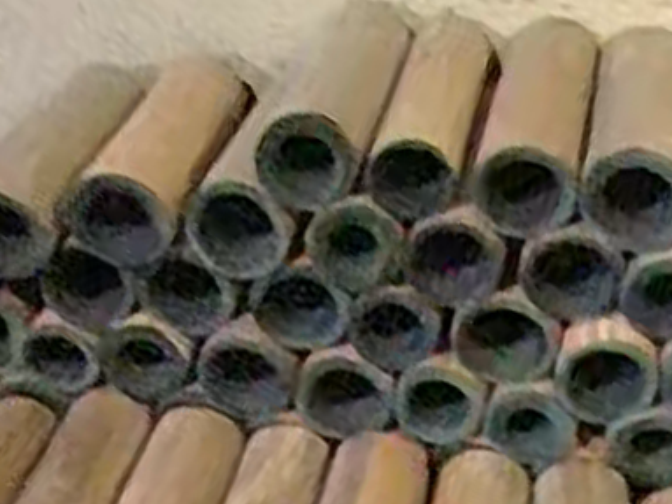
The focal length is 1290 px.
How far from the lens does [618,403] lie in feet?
2.265

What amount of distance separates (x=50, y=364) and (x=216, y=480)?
131mm

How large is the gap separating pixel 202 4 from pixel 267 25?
45mm

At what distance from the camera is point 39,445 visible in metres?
0.736

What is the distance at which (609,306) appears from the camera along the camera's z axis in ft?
2.205

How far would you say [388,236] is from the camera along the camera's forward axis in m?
0.683

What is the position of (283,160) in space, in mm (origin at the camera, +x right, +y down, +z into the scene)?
(-27, -46, 659)

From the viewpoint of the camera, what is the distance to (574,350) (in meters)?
0.686

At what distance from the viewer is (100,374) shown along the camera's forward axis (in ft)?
2.487

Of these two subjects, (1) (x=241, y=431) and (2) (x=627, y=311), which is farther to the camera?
(1) (x=241, y=431)

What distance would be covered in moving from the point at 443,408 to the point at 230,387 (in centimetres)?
12.4

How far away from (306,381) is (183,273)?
9.3cm

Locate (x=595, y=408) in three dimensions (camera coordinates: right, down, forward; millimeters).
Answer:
(141, 85, 696)

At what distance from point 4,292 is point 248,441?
170 millimetres

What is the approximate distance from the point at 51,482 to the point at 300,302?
0.544 feet

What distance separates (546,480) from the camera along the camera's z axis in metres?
0.713

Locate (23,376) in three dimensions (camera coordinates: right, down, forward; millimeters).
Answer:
(-186, 74, 769)

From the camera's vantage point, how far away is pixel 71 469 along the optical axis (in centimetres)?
69.9

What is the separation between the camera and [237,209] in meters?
0.693
